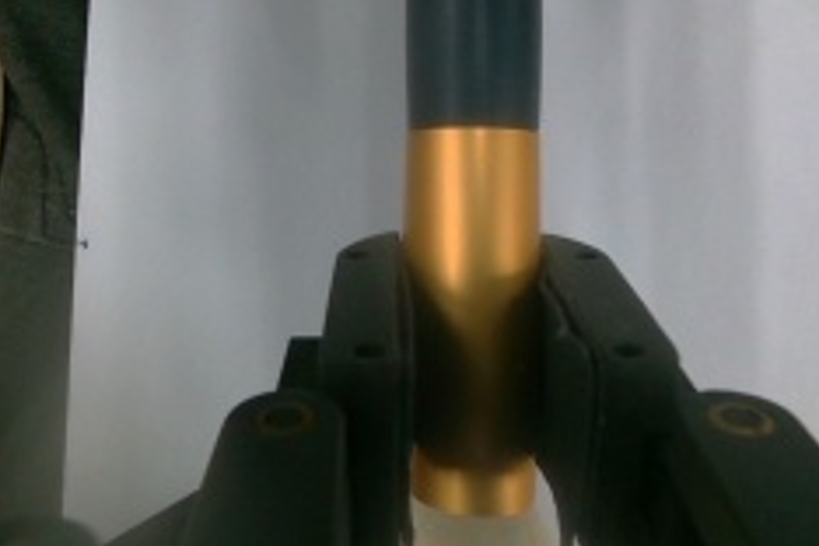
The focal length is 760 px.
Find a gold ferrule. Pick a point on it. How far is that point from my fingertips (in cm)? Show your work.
Where the fingertips would meet: at (458, 295), depth ≈ 11.2 cm
Gold ferrule: at (474, 246), depth ≈ 7.8 cm
Forward = object depth − fingertip depth = 7.8 − 11.2 = -3.4 cm
Right of the fingertips ≈ -0.1 cm
Down from the fingertips ≈ -0.7 cm
Distance = √(forward² + right² + down²) = √((-3.4)² + (-0.1)² + (-0.7)²) = 3.5 cm
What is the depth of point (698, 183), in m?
0.154
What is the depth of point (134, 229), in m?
0.173
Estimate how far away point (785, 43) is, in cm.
15.1
